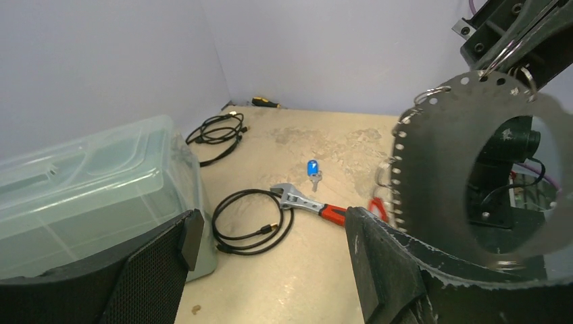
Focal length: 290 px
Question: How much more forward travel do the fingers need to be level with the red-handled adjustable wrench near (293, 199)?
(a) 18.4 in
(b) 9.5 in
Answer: b

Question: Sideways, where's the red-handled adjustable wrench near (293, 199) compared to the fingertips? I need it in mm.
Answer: right 14 mm

